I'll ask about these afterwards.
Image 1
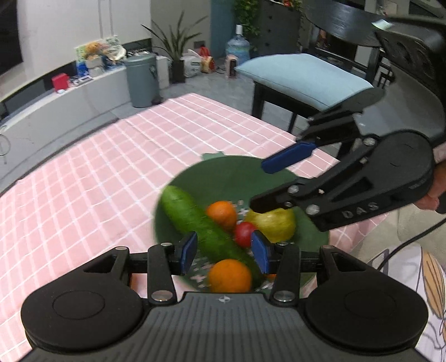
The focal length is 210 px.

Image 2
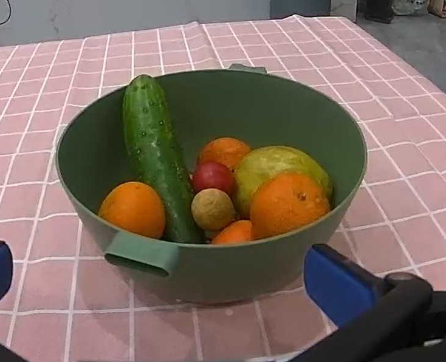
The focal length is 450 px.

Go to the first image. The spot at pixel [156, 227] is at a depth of twenty centimetres.
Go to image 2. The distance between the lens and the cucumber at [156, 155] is twenty-nine centimetres.
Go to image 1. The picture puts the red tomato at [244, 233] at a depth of twenty-three centimetres.
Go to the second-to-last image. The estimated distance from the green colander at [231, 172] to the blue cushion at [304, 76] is forty-five centimetres.
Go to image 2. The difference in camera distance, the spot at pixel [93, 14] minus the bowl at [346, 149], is one hundred thirty-six centimetres.
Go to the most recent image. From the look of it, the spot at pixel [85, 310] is twenty-seven centimetres from the camera.
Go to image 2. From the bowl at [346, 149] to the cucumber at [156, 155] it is twelve centimetres.
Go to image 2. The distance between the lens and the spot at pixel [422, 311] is eight centimetres.
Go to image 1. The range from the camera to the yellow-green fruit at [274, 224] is twenty-three centimetres.
